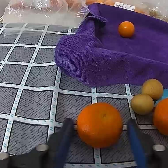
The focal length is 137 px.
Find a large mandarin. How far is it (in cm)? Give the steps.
Location: (99, 125)
Edges: (76, 127), (123, 123)
Size in pixels = sqrt((123 - 76)^2 + (127 - 123)^2) = 47 px
Physical size ≈ 3.7 cm
Distance = focal length * physical size / size in pixels = 137 * 3.7 / 47 = 10.8 cm
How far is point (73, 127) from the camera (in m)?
0.109
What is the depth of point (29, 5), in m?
0.216
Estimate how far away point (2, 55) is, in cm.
15.8
